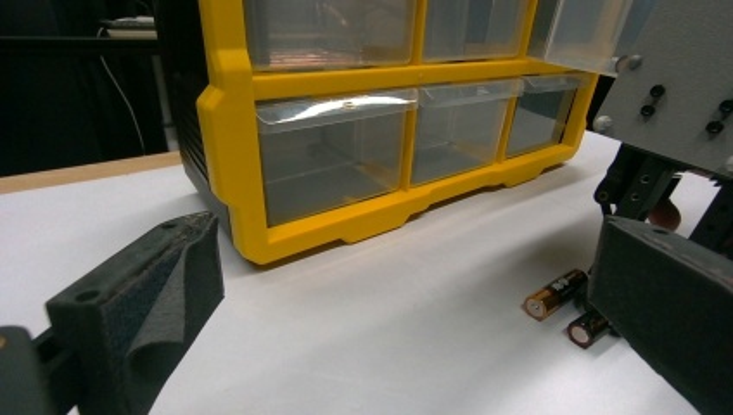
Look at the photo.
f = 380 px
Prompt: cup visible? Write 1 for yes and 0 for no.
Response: 0

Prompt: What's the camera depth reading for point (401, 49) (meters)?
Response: 0.244 meters

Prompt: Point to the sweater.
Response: not visible

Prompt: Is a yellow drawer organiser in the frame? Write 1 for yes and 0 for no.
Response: 1

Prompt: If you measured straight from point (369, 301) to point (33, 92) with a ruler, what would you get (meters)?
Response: 1.348 meters

